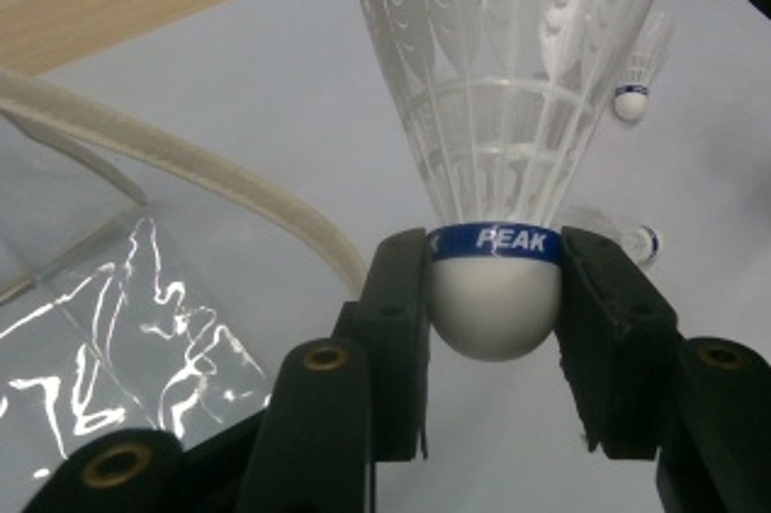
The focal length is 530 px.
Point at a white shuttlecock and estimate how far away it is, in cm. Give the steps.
Pixel: (645, 59)
Endpoints: (622, 119), (661, 14)
Size in pixels = √((661 - 622)² + (119 - 14)²) = 112 px
Real size ≈ 8.7 cm
Depth = focal length · real size / size in pixels = 530 · 8.7 / 112 = 41.2 cm
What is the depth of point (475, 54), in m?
0.09
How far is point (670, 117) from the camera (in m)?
0.45
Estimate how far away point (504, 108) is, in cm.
8.8
